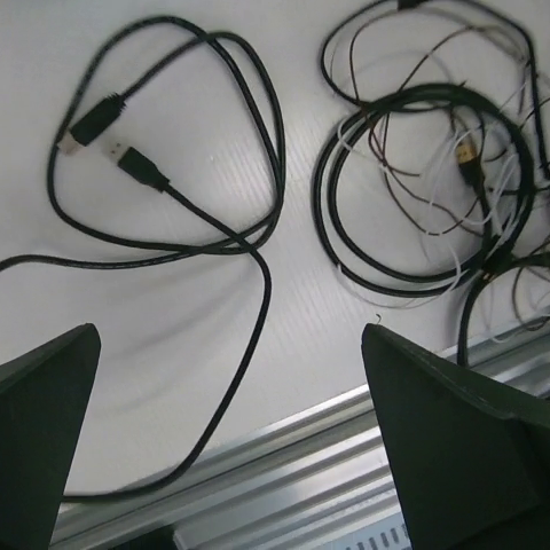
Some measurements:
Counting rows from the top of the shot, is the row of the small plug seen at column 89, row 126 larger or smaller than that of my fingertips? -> smaller
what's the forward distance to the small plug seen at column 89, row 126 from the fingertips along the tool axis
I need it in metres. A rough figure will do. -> 0.19
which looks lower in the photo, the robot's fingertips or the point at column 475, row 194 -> the robot's fingertips
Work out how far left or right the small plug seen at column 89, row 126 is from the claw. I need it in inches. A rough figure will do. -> left by 4
